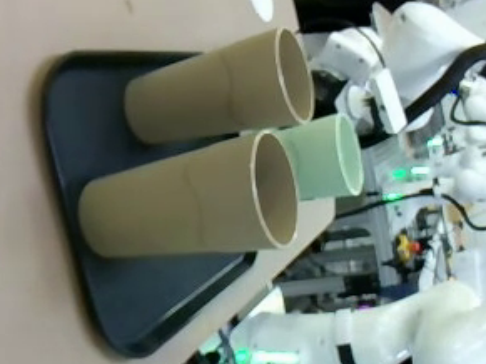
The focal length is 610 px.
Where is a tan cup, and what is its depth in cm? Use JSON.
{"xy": [251, 84], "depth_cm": 48.2}
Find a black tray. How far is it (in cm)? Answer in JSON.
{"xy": [139, 298], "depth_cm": 53.3}
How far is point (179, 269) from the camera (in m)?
0.603
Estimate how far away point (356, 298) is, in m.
2.533
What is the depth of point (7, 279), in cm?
39.7
